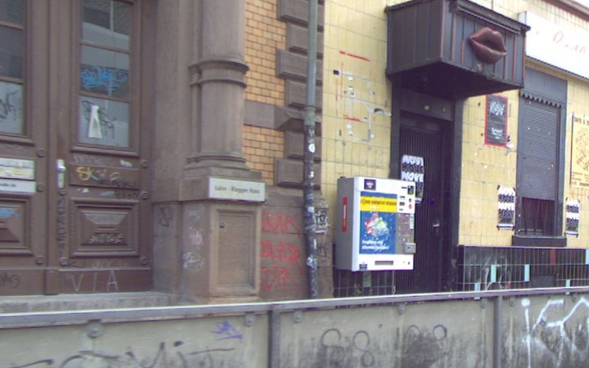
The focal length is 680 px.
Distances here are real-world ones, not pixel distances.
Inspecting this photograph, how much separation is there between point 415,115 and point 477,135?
1.14 meters

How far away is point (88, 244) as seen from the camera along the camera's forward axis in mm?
6710

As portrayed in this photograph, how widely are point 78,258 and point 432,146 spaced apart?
4857mm

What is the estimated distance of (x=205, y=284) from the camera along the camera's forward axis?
20.8 feet

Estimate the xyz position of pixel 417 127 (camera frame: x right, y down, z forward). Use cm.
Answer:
(167, -73, 910)

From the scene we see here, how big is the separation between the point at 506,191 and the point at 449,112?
64.5 inches

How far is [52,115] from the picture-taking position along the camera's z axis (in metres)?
6.58

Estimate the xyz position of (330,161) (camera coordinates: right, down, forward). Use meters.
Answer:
(0.43, -0.25, 7.90)

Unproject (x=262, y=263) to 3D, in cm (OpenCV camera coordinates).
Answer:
(-31, 79, 696)

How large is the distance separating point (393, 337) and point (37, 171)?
3.78 meters

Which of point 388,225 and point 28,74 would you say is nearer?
point 28,74

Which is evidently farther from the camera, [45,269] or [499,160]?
[499,160]

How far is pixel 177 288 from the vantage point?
664 centimetres

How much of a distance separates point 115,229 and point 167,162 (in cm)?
80

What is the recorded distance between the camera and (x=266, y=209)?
7.11m

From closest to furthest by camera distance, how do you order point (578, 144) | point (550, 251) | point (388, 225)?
point (388, 225), point (550, 251), point (578, 144)

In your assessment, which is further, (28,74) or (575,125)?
(575,125)

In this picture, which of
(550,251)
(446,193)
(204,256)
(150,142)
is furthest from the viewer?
(550,251)

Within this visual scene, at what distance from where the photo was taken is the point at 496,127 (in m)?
9.81

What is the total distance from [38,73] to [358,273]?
3.89 metres

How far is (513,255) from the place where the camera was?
9800 millimetres

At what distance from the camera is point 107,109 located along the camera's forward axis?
696 centimetres

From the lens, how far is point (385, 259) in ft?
24.9
